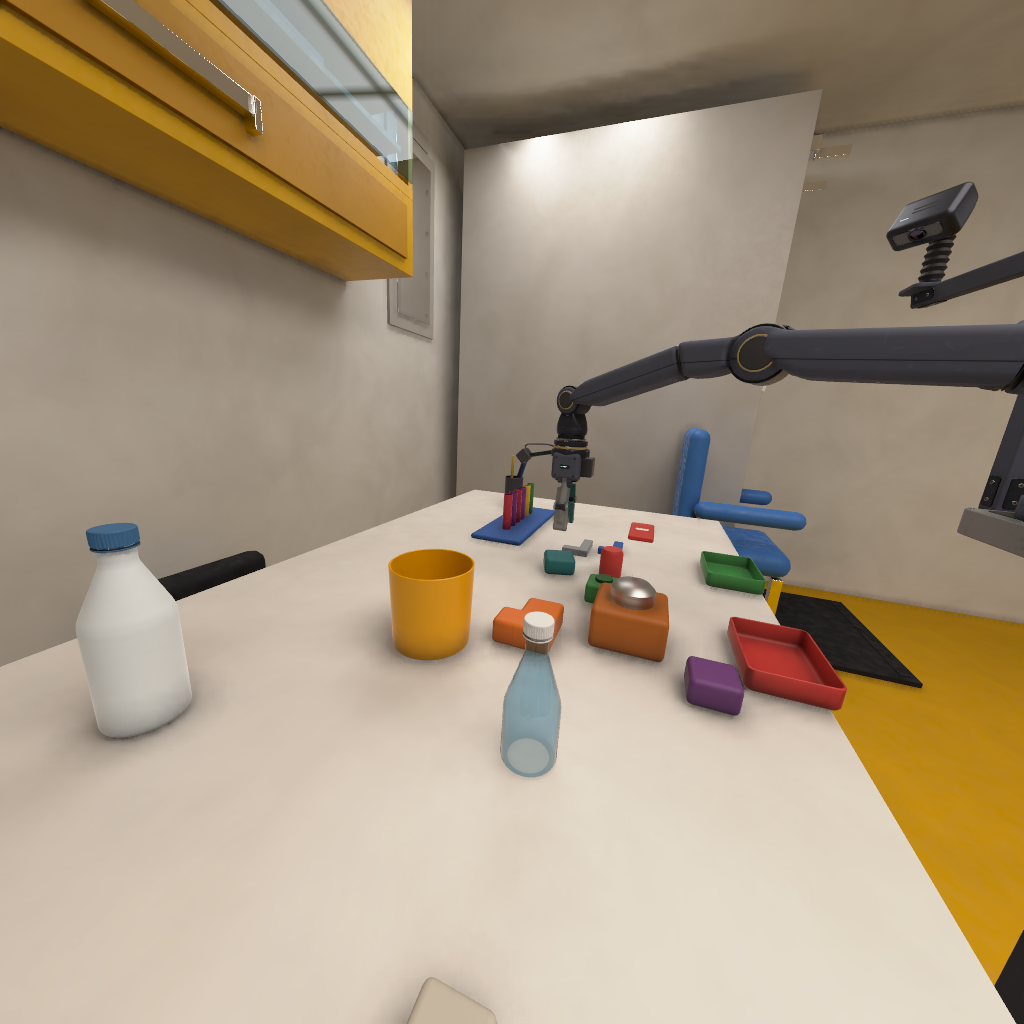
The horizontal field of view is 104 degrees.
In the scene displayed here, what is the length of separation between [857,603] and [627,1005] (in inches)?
126.18

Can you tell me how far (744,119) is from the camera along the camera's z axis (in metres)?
1.854

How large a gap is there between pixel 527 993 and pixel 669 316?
2.460 metres

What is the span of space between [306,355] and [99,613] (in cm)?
160.4

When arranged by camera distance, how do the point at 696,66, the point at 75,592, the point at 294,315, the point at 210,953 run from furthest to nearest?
the point at 696,66 > the point at 294,315 > the point at 75,592 > the point at 210,953

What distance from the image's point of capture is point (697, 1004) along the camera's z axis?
21.6cm

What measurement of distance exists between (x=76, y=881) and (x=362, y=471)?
1945mm

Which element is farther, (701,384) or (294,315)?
(701,384)

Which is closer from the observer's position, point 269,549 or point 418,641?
point 418,641

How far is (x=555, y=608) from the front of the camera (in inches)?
22.54

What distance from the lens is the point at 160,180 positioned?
103.8 centimetres

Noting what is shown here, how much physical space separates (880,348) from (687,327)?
1938 millimetres

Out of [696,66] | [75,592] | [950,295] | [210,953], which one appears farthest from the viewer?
[696,66]

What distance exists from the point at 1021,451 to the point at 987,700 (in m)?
1.970

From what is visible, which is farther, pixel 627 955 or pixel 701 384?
pixel 701 384

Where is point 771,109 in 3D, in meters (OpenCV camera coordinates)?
(1.186, -1.840, 1.815)

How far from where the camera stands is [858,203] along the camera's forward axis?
89.07 inches

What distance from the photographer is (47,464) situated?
0.994 m

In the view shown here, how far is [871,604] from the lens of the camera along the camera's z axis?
2.555m

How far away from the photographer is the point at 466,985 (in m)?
0.218

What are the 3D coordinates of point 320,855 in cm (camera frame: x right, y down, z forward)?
(-13.3, 23.9, 27.7)

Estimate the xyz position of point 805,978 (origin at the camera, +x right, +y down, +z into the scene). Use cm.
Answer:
(16.9, 26.9, 22.9)

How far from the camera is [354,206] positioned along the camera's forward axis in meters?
1.332
